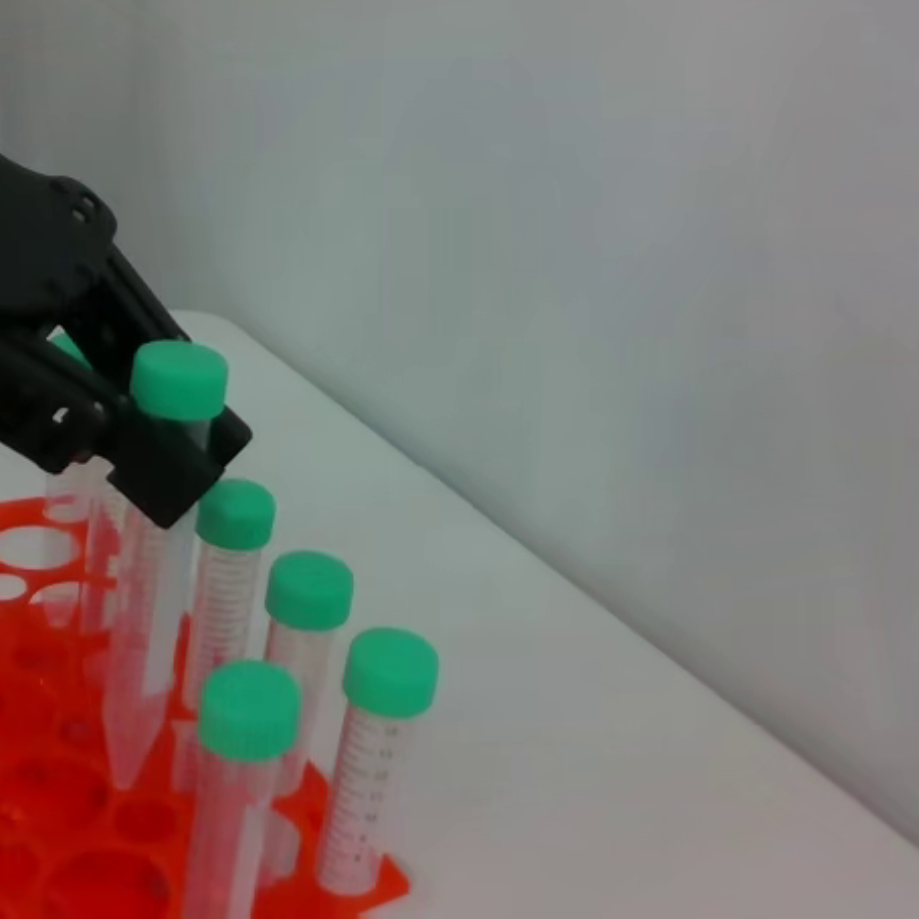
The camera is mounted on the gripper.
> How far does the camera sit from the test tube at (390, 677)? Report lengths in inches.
The test tube at (390, 677) sits about 11.2 inches away.
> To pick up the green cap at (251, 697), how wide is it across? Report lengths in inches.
0.8 inches
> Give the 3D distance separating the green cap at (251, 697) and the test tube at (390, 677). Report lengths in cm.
Estimated: 4.0 centimetres.
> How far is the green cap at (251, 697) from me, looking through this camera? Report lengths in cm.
It's about 25.8 centimetres away.
